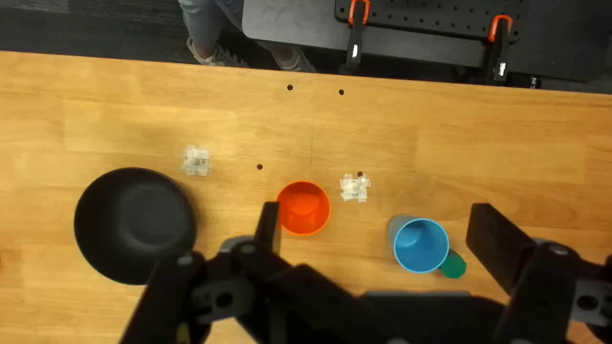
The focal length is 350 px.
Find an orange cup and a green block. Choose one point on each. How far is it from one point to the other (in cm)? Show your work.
Orange cup: at (306, 209), depth ~ 56.2 cm
Green block: at (453, 266), depth ~ 53.7 cm
Gap in the image plane ~ 24.1 cm
Depth gap = 56.2 - 53.7 = 2.5 cm
Straight-line distance = sqrt(gap in the image plane**2 + depth gap**2) = sqrt(24.1**2 + 2.5**2) = 24.2 cm
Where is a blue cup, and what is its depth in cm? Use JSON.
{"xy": [421, 246], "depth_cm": 54.8}
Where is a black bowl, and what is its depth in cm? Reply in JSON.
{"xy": [134, 224], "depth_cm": 55.6}
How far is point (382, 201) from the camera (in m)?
0.56
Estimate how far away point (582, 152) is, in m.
0.56
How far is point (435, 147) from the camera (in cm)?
55.6
